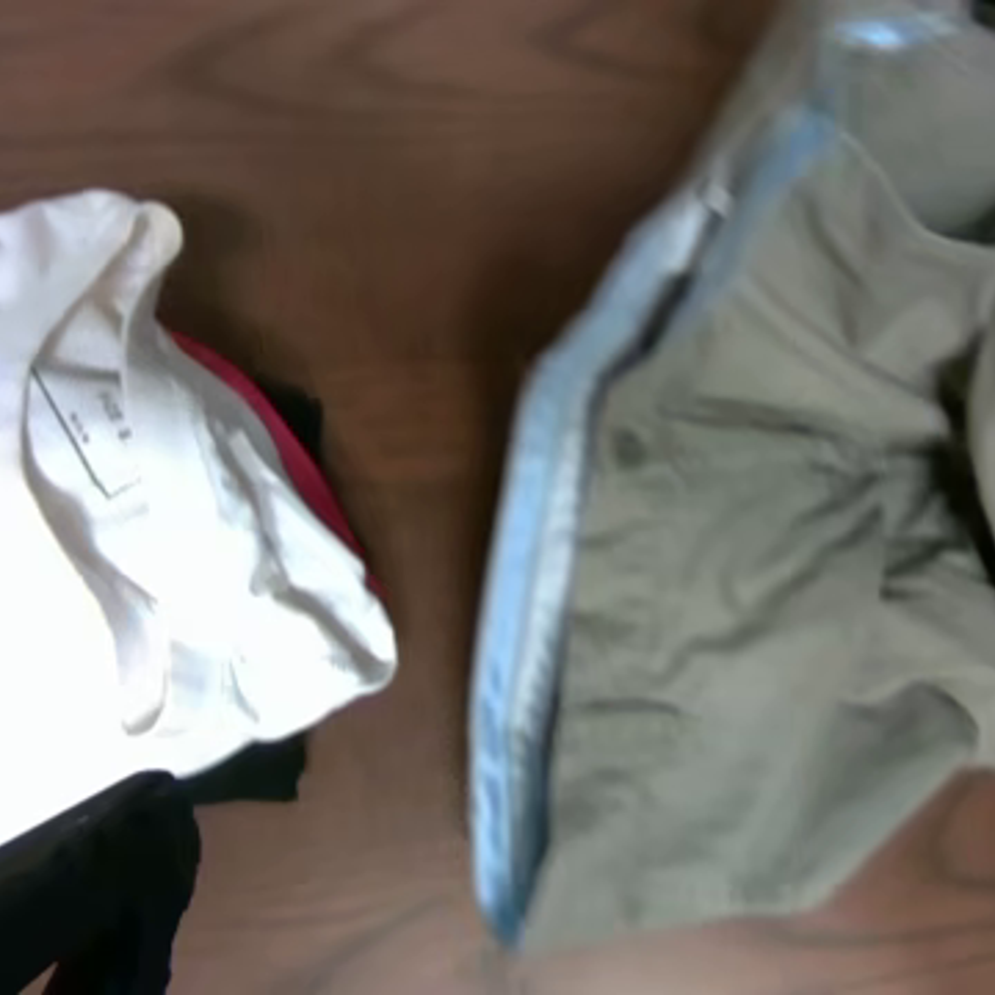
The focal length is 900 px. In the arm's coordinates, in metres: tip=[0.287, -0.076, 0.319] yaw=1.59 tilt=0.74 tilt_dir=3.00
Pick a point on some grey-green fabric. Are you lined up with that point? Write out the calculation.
Grey-green fabric: at (910, 579)
Going straight down, the gripper lands at: (514, 767)
Error right in the image: about 0.186 m
Error up in the image: about 0.086 m
Image right, in the arm's axes = (cos(yaw), sin(yaw)) = (cos(1.59), sin(1.59)) = (-0.019, 1.000)
Image up, in the arm's axes = (-sin(yaw), cos(yaw)) = (-1.000, -0.019)
Move = error right * image right + error up * image up = 0.186 * (-0.019, 1.000) + 0.086 * (-1.000, -0.019) = (-0.090, 0.184) m
Target = tip + move = (0.287, -0.076) + (-0.090, 0.184) = (0.197, 0.108) m
Distance to move = sqrt((-0.090)^2 + 0.184^2) = 0.205 m
Lined up (within 0.02 m)? 0.205 >= 0.02, so no
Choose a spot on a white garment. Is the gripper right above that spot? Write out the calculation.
White garment: at (51, 598)
Going straight down, the gripper lands at: (514, 767)
Error right in the image: about -0.149 m
Error up in the image: about 0.051 m
Image right, in the arm's axes = (cos(yaw), sin(yaw)) = (cos(1.59), sin(1.59)) = (-0.019, 1.000)
Image up, in the arm's axes = (-sin(yaw), cos(yaw)) = (-1.000, -0.019)
Move = error right * image right + error up * image up = -0.149 * (-0.019, 1.000) + 0.051 * (-1.000, -0.019) = (-0.048, -0.150) m
Target = tip + move = (0.287, -0.076) + (-0.048, -0.150) = (0.239, -0.226) m
Distance to move = sqrt((-0.048)^2 + (-0.150)^2) = 0.157 m
Lined up (within 0.02 m)? 0.157 >= 0.02, so no
